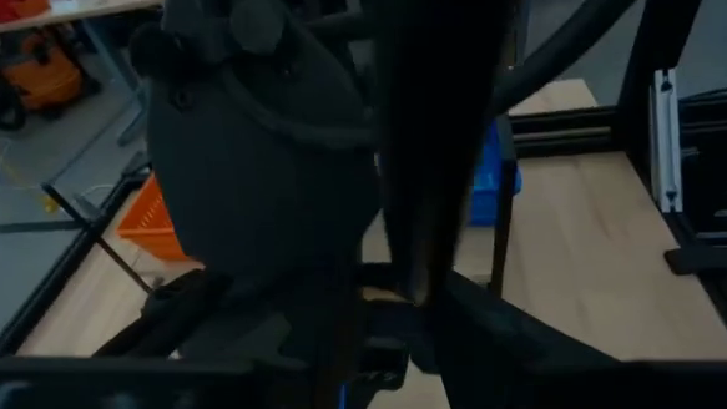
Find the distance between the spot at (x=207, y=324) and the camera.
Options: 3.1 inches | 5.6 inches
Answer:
5.6 inches
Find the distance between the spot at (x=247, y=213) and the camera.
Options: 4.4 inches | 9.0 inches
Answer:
4.4 inches
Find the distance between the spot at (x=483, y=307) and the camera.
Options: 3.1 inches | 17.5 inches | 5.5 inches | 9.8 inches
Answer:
3.1 inches
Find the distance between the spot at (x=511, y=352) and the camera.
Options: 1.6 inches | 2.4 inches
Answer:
2.4 inches
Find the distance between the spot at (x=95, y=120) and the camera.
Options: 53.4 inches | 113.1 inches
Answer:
113.1 inches
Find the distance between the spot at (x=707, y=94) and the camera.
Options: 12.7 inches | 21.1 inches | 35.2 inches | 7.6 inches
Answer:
21.1 inches
